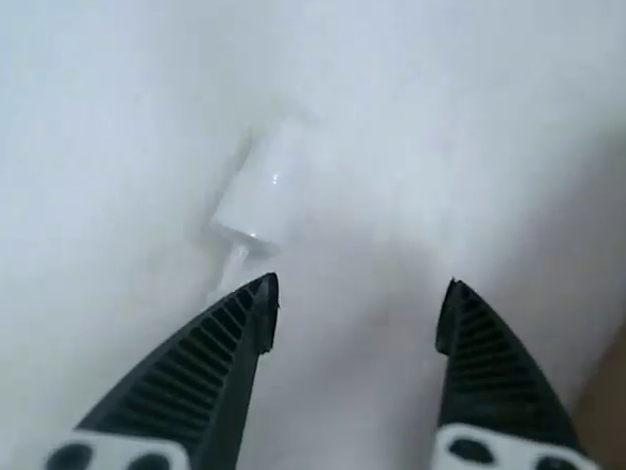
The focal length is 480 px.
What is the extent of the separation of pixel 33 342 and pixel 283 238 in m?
0.099

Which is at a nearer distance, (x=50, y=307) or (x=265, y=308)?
(x=265, y=308)

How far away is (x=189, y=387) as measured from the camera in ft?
0.310

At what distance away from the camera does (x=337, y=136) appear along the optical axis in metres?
0.179

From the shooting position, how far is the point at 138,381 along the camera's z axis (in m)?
0.094

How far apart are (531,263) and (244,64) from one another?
5.09 inches

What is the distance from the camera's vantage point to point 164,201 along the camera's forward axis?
183 millimetres

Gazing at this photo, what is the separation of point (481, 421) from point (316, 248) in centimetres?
9.2

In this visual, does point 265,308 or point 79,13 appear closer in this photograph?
point 265,308

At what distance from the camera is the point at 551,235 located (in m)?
0.158

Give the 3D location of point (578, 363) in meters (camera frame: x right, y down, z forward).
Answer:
(0.081, 0.039, 0.148)

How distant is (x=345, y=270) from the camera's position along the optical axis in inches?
6.51

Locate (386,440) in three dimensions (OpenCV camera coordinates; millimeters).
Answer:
(23, 64, 150)

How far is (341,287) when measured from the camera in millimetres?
164

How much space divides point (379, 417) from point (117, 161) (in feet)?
0.446

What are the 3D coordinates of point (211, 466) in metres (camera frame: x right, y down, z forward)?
(-0.018, 0.041, 0.086)

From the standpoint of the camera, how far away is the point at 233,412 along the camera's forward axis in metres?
0.102

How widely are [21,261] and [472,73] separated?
0.183 meters

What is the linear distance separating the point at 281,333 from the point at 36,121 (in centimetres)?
13.6

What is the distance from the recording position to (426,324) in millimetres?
157
